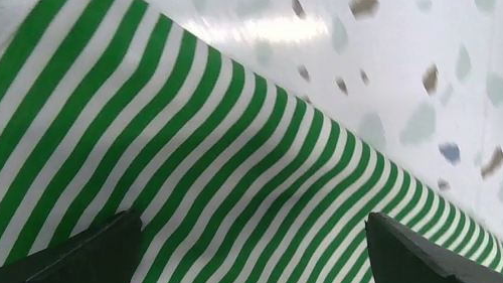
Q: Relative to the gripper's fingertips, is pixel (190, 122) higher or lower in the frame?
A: higher
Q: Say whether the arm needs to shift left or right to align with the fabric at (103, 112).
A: left
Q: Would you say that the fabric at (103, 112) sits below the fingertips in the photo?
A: no
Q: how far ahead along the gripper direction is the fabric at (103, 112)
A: 0.017 m
